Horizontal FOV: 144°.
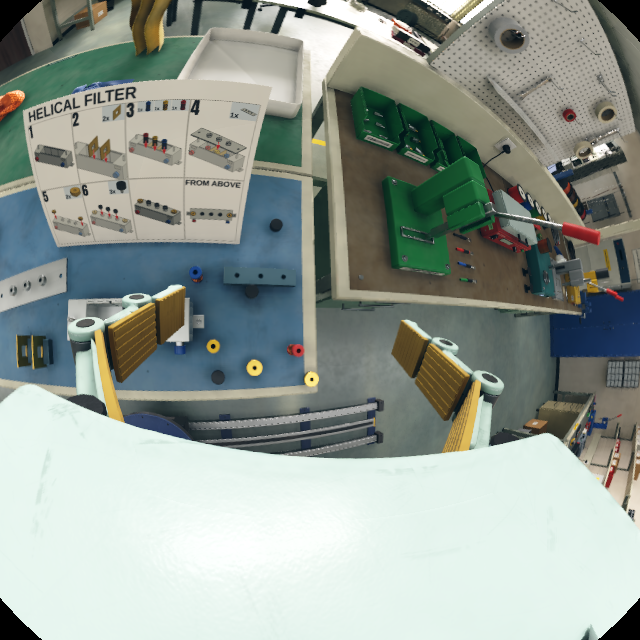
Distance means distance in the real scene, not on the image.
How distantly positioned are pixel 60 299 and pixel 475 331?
2.574 m

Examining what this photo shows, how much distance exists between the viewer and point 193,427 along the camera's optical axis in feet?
3.664

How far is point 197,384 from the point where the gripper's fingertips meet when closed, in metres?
0.332

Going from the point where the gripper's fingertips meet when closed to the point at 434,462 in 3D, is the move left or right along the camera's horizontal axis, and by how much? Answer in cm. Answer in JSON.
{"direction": "right", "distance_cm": 3.9}

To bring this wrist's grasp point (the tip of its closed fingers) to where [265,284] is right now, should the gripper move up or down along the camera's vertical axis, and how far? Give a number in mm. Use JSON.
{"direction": "up", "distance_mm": 68}

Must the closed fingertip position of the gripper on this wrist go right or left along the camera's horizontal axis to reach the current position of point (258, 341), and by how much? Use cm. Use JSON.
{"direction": "left", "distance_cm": 9.6}

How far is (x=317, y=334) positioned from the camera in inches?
57.00

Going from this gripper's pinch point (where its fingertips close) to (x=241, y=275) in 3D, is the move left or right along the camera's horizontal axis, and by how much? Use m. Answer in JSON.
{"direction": "left", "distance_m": 0.125}

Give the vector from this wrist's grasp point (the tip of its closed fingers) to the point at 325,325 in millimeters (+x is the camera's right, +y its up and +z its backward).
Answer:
(53, -30, -1271)

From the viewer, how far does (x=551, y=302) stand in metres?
1.109

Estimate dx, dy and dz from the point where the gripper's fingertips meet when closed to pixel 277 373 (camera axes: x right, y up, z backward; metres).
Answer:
(-0.062, -0.104, -0.290)

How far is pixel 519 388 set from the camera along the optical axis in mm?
2383

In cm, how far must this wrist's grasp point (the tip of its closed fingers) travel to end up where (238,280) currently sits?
29.5

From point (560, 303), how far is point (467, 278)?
1.269 meters

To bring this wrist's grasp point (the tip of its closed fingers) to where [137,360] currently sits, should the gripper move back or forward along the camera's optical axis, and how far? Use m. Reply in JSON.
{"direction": "back", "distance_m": 0.080}

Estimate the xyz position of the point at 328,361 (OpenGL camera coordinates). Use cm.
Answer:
(4.9, -24.0, -146.2)

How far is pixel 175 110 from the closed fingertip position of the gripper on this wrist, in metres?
0.344

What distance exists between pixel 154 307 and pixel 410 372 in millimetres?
180

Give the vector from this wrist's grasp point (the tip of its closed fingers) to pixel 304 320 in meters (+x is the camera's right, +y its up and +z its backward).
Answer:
(-0.010, 0.000, -0.321)

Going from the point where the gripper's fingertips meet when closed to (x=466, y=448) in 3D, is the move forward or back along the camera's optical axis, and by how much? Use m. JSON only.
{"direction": "back", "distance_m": 0.132}
